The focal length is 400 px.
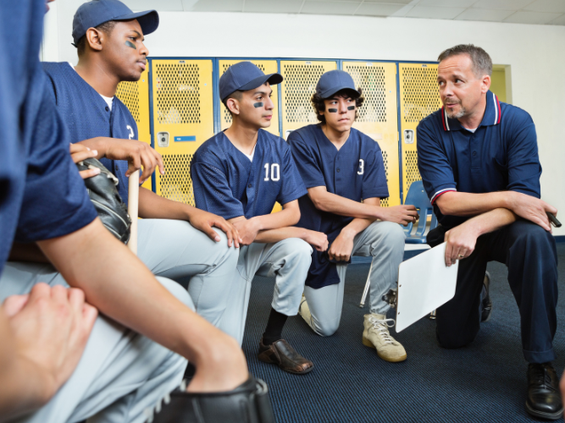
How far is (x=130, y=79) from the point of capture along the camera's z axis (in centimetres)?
168

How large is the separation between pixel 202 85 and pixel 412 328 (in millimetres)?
3102

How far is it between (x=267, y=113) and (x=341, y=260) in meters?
0.82

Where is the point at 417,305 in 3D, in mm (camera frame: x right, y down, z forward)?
(487, 342, 1463)

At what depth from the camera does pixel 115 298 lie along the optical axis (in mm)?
541

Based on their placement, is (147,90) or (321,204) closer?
(321,204)

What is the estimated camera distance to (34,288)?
0.50m

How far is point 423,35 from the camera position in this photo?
4.63 m

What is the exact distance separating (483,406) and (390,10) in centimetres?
422

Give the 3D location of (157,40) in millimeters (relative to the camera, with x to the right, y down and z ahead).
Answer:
(-1264, -1741, 4085)

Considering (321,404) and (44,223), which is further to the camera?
(321,404)

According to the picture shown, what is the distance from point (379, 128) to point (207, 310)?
3.49 meters

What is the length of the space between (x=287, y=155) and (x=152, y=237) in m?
1.00

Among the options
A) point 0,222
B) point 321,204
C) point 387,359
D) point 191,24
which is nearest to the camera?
point 0,222

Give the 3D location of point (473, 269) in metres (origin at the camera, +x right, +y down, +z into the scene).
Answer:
(0.81, 0.25, 1.72)

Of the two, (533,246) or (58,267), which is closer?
(58,267)

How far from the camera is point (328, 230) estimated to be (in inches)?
87.1

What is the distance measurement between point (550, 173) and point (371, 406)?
16.0 feet

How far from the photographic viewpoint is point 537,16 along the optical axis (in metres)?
4.72

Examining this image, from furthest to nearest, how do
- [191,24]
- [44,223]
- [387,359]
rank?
[191,24] → [387,359] → [44,223]

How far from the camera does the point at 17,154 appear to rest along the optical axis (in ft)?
0.90

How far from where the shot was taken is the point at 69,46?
3.88 metres

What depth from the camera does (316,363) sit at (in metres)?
1.67
